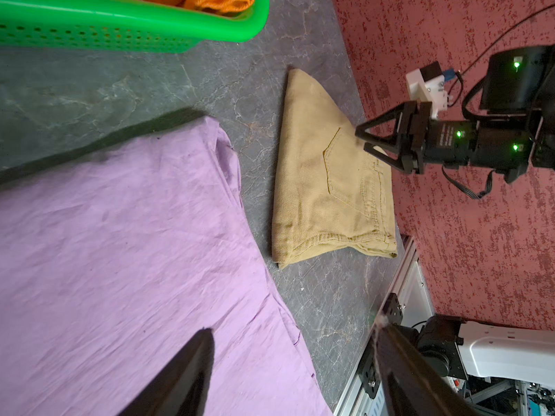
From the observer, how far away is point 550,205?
438mm

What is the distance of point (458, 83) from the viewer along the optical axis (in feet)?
1.502

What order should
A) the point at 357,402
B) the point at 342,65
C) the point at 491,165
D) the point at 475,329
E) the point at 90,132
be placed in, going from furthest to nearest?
the point at 342,65 → the point at 357,402 → the point at 475,329 → the point at 491,165 → the point at 90,132

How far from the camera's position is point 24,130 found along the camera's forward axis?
178 millimetres

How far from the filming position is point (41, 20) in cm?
12.2

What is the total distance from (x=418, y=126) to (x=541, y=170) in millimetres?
367

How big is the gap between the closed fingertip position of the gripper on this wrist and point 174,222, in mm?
161

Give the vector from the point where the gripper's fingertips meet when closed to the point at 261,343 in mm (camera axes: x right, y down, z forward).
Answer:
(-25, 92, 168)

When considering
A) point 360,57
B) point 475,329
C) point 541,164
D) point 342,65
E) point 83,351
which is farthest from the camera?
point 360,57

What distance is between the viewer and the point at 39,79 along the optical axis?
0.186 meters

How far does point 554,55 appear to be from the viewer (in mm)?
226

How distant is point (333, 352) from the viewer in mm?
372

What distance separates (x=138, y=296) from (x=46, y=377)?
0.197 feet

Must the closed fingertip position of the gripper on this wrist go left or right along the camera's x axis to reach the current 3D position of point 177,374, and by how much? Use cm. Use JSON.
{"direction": "left", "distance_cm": 3.7}

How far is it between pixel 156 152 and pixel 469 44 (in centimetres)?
58.8

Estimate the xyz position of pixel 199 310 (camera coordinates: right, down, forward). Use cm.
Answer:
(-7.1, 8.8, 22.2)

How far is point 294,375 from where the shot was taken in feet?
0.945

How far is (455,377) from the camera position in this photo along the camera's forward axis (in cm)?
35.3

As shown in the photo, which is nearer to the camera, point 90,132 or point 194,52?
point 90,132

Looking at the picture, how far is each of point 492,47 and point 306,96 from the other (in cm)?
38.1

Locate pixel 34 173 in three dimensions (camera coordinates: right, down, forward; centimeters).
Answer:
(-16.3, -2.2, 17.1)

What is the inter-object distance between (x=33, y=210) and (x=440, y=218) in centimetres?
73.5

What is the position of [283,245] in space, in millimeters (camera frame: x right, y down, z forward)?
(9, 45, 303)

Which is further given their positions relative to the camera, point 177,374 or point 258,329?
point 258,329

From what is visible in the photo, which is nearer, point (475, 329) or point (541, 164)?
point (541, 164)

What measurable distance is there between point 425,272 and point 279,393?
0.613 meters

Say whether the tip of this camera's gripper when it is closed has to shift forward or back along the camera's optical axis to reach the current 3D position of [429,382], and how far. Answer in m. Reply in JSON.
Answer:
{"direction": "back", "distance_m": 0.033}
